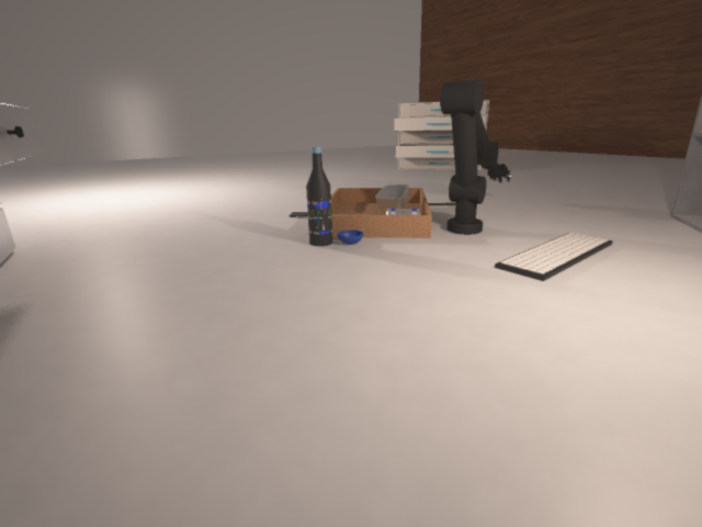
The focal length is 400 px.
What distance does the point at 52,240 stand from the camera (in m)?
1.388

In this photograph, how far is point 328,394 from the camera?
0.568 m

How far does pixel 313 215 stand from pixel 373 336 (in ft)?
1.967

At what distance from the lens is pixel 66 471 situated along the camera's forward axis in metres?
0.450

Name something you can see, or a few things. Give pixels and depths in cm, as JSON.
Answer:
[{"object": "tray", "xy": [393, 192], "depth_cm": 164.9}, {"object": "bottle", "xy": [319, 203], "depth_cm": 120.9}, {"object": "keyboard", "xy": [553, 256], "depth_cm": 106.3}]

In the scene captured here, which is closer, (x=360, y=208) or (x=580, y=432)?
(x=580, y=432)

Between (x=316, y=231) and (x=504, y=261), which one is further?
(x=316, y=231)

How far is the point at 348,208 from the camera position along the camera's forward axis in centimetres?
179.8

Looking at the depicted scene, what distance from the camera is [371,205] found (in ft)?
6.015

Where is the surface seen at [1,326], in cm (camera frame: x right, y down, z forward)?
(-69.6, 12.6, 78.8)

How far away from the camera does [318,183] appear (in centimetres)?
119.3

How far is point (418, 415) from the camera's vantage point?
524 millimetres

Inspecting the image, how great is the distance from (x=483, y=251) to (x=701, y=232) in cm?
78.0

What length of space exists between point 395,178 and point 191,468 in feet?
8.102

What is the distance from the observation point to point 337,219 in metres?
1.332

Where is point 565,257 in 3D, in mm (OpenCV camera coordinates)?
(570, -16, 1053)

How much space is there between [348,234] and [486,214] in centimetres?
65.5

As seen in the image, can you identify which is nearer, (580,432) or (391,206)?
(580,432)
